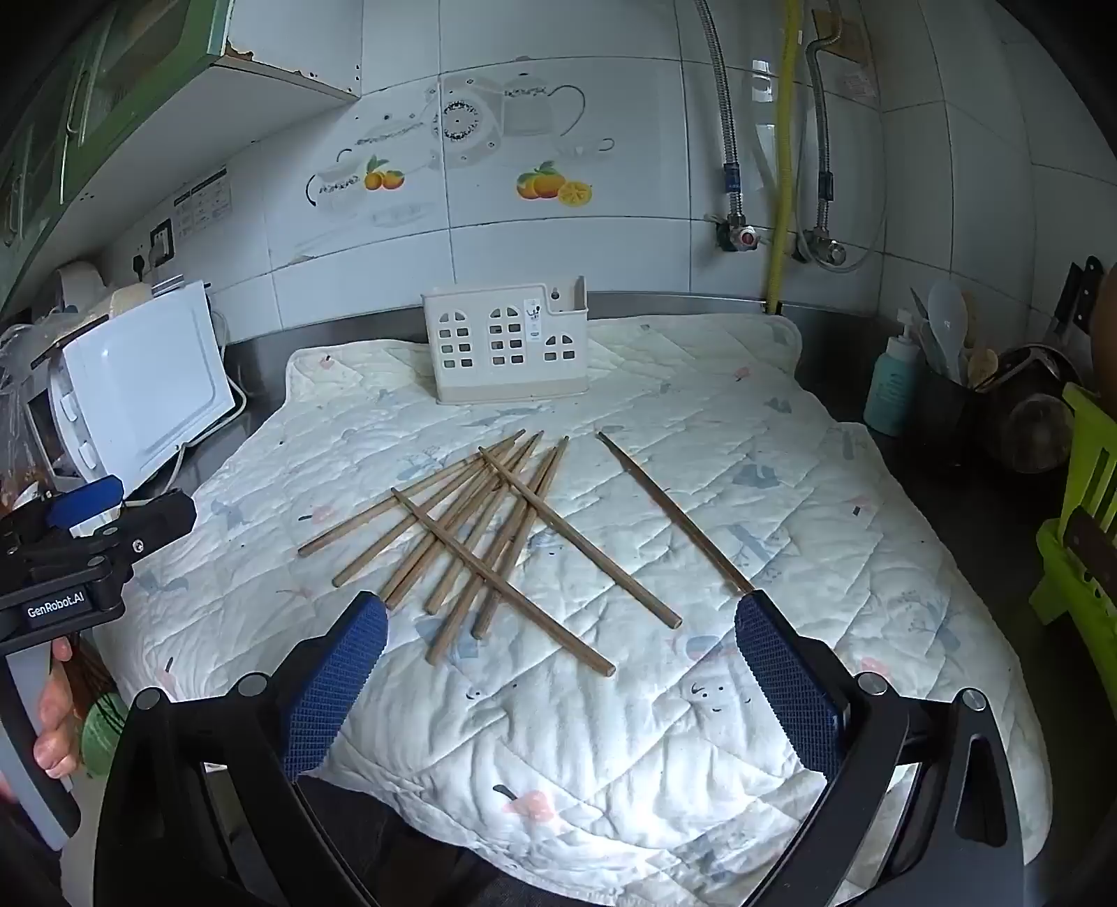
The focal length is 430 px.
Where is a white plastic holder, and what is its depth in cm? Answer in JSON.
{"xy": [502, 345], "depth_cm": 48.5}
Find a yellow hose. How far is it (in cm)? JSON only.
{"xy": [781, 215], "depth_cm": 44.7}
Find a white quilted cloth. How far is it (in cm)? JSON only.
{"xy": [657, 782], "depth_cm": 16.1}
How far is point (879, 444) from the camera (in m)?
0.413
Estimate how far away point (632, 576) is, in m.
0.270
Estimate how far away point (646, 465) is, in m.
0.385
